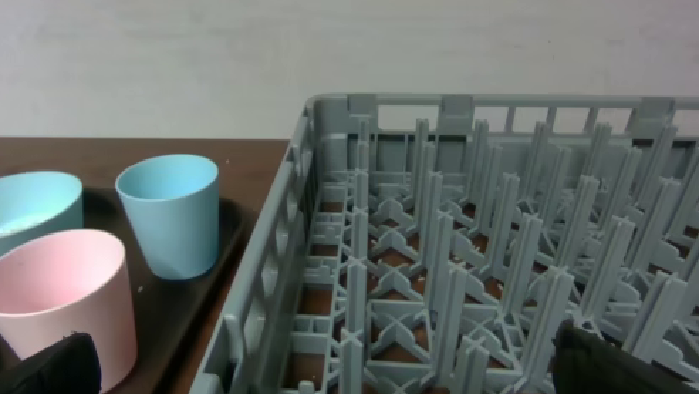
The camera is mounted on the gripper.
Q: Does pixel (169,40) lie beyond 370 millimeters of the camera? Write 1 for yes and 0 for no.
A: 1
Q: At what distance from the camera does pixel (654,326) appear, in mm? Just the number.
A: 286
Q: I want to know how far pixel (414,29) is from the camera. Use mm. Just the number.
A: 556
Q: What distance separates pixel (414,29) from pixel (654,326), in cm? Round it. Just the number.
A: 40
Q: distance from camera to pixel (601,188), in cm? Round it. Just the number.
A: 47
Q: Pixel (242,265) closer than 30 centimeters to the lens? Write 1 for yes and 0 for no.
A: 1
